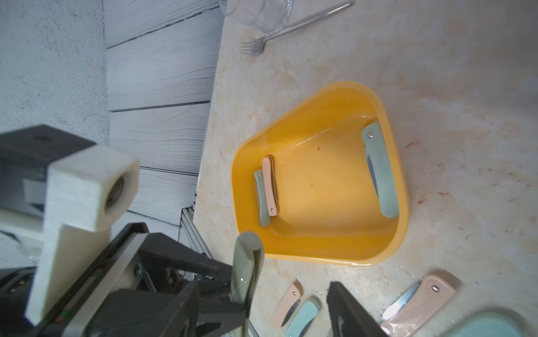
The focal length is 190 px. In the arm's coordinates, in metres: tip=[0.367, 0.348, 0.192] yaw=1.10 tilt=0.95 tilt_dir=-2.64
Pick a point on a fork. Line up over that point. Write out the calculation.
Fork: at (251, 48)
Spot straight below the gripper: (385, 229)
Offset right in the image ≈ -0.235 m
Offset up in the image ≈ 0.297 m
Image right, in the arm's axes = (cos(yaw), sin(yaw)) = (cos(1.10), sin(1.10)) = (0.454, 0.891)
Image up, in the arm's axes = (-sin(yaw), cos(yaw)) = (-0.891, 0.454)
Move = offset right · image right + offset up · image up = -0.235 · (0.454, 0.891) + 0.297 · (-0.891, 0.454) = (-0.371, -0.075) m
Target = tip + move = (0.367, 0.348) + (-0.371, -0.075) = (-0.004, 0.273) m
Distance to move = √((-0.371)² + (-0.075)²) = 0.379 m
Already lined up (within 0.02 m)? 0.379 ≥ 0.02, so no
